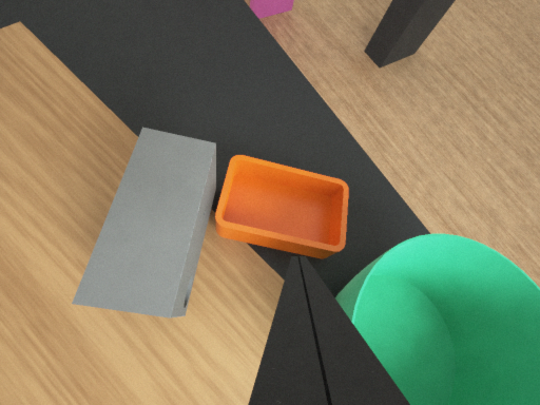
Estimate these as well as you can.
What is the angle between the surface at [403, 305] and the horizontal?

0°

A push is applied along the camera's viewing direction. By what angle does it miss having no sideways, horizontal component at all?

24°

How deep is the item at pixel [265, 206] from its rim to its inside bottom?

3 centimeters

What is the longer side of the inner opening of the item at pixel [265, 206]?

11 centimeters

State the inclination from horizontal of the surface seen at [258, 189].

0°

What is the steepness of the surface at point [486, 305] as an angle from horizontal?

79°

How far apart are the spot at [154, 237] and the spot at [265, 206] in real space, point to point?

13 centimeters

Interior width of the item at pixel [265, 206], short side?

7 centimeters

